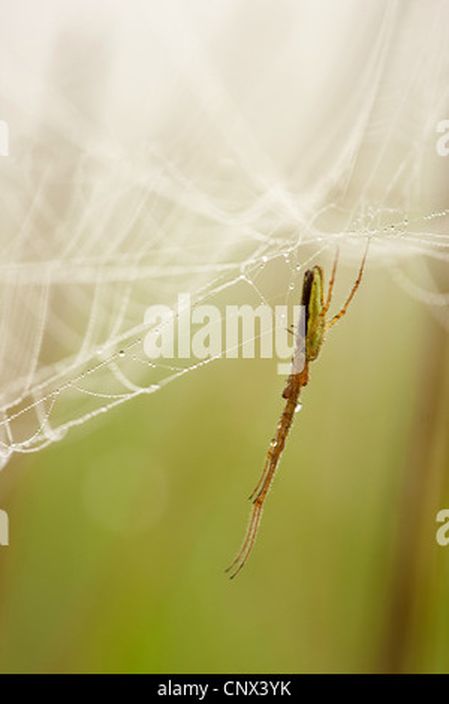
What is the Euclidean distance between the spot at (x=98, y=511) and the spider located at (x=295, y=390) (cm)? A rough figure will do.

Roughly 3 cm

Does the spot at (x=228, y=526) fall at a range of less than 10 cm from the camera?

Yes

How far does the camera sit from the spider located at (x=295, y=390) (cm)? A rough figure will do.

Roughly 6 cm

